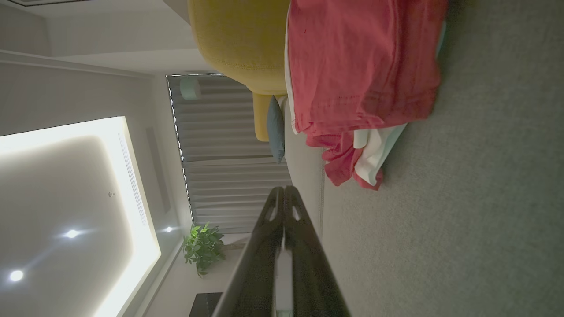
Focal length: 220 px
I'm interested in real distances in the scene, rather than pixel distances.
- the point at (93, 15)–the point at (414, 205) distance: 8 ft
- the point at (294, 84)–the point at (94, 156) distance: 9 ft
- the point at (89, 13)–the point at (213, 241) distance: 10 ft
- the point at (94, 156)-the point at (414, 205) closer to camera: the point at (414, 205)
